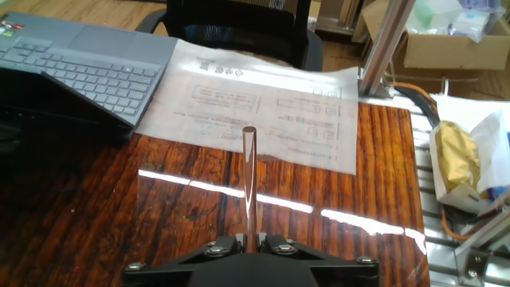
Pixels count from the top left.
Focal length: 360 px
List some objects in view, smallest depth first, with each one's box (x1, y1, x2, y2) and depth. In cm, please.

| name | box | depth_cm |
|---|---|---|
| gold foil package | [435, 121, 481, 192] | 49.9 |
| gray laptop | [0, 13, 177, 130] | 61.3 |
| white printed paper | [137, 41, 358, 175] | 61.8 |
| black office chair | [136, 0, 323, 72] | 122.0 |
| white plastic bag | [449, 9, 491, 42] | 150.2 |
| cardboard box | [362, 0, 510, 70] | 150.4 |
| cardboard box | [386, 36, 484, 96] | 166.6 |

